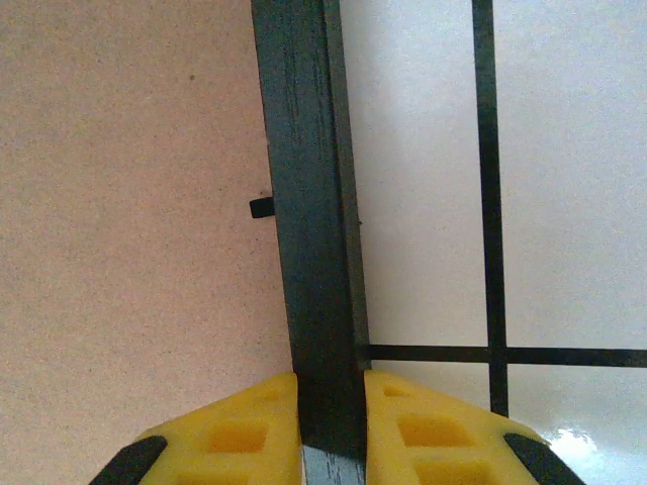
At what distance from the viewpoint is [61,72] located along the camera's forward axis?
11.2 cm

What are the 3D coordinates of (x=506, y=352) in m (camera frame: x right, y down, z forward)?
(0.041, 0.024, 0.089)

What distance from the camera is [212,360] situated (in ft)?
0.37

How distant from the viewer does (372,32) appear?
0.09 metres

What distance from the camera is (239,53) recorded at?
3.78 inches

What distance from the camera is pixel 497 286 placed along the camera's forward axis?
3.45 inches

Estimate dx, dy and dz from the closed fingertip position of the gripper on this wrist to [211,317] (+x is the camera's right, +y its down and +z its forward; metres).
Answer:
(-0.033, -0.015, 0.018)

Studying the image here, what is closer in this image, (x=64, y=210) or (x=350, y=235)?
(x=350, y=235)

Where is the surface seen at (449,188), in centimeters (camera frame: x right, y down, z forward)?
(2.8, -1.3, 8.7)

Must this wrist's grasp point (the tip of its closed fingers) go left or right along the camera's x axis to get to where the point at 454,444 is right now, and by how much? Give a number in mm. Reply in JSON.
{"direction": "right", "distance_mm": 21}

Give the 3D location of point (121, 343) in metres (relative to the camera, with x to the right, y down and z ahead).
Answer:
(-0.062, 0.030, 0.122)

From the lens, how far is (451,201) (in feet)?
0.29

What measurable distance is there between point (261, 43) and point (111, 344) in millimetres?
99

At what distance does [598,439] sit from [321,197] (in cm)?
8.0

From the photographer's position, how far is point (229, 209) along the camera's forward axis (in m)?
0.10

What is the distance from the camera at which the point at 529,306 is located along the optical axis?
8.7 centimetres

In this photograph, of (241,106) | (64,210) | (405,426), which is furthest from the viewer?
(64,210)

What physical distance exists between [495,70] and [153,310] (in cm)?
10.7

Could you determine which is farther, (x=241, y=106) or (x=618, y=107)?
(x=241, y=106)

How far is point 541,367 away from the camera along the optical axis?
0.288 ft

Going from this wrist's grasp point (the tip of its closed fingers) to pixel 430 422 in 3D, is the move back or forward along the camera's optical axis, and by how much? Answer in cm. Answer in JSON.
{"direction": "back", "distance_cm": 2.3}

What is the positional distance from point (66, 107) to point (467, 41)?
109 mm

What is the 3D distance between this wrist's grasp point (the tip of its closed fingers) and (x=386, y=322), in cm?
2.1

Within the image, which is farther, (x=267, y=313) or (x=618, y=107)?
(x=267, y=313)

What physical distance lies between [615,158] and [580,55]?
0.02m

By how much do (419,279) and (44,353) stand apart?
0.13 m

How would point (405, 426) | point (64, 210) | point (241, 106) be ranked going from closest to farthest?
point (405, 426)
point (241, 106)
point (64, 210)
